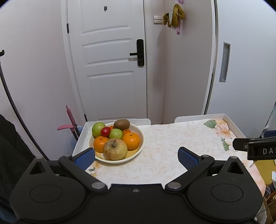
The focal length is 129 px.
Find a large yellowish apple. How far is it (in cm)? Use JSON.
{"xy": [115, 148], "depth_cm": 35.5}
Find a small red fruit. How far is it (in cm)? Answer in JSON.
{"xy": [105, 131], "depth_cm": 41.3}
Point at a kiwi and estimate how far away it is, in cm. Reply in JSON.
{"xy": [121, 124], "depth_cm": 45.8}
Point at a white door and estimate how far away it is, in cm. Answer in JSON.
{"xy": [110, 69], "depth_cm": 120.6}
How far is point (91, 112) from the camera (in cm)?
147.1
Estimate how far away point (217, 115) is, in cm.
52.3
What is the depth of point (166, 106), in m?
1.329
